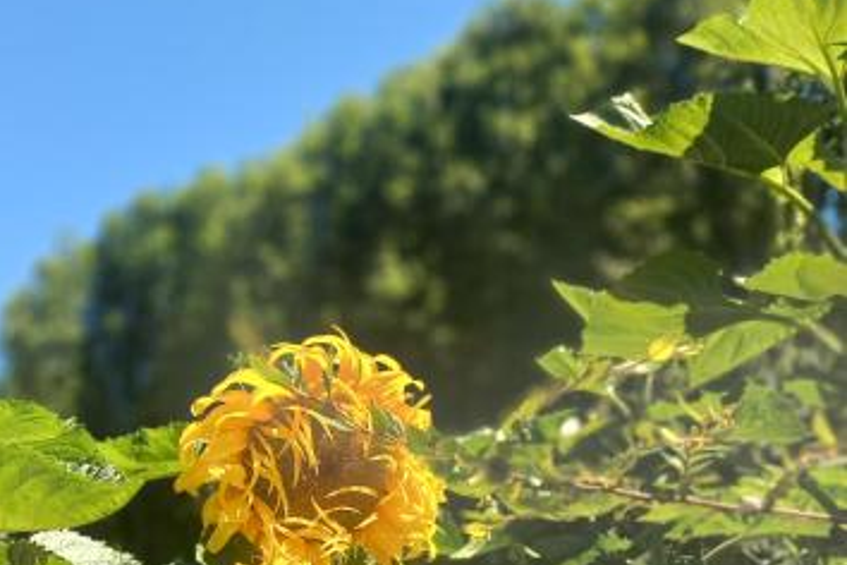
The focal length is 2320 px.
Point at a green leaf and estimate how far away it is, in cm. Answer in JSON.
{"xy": [716, 128], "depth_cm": 170.8}
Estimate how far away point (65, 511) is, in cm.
152.3
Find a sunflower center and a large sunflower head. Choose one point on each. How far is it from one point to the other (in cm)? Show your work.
Sunflower center: at (328, 475), depth ≈ 160.7 cm
Large sunflower head: at (314, 463), depth ≈ 158.2 cm
Gap across the image ≈ 1.4 cm
Depth gap = 160.7 - 158.2 = 2.5 cm
Straight-line distance = √(gap across the image² + depth gap²) = √(1.4² + 2.5²) = 2.9 cm
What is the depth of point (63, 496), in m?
1.511
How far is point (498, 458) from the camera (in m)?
1.925
